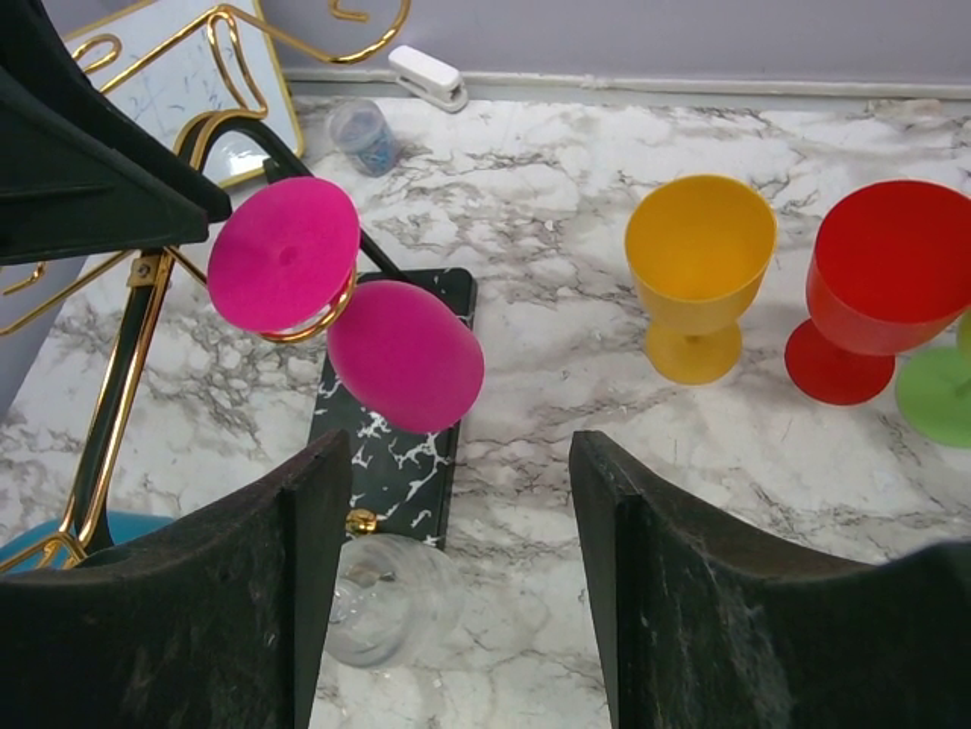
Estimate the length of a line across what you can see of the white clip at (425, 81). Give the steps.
True span ≈ 4.5 cm
Edge pixels: (418, 96), (437, 60)
Span in the image = √((437 − 418)² + (96 − 60)²) = 41 px
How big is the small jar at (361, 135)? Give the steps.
True span ≈ 8.5 cm
Edge pixels: (346, 104), (381, 174)
Span in the image = √((381 − 346)² + (174 − 104)²) = 78 px
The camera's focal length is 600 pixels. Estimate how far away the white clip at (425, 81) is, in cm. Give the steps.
Distance from the camera = focal length × true span / span in the image = 600 × 4.5 / 41 = 65.9 cm
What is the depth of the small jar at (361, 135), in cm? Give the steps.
Distance from the camera = focal length × true span / span in the image = 600 × 8.5 / 78 = 65.4 cm
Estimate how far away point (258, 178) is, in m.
0.705
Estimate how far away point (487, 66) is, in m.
0.656
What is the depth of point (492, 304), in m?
0.557
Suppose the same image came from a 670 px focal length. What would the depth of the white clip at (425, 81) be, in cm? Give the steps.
Distance from the camera = focal length × true span / span in the image = 670 × 4.5 / 41 = 73.5 cm
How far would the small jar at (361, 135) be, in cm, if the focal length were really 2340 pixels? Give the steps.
Distance from the camera = focal length × true span / span in the image = 2340 × 8.5 / 78 = 255.0 cm
